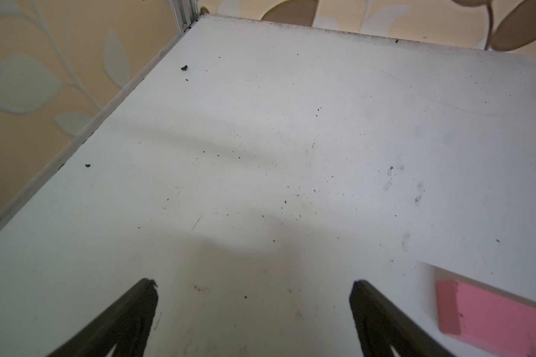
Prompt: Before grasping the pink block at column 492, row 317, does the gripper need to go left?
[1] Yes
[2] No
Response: [2] No

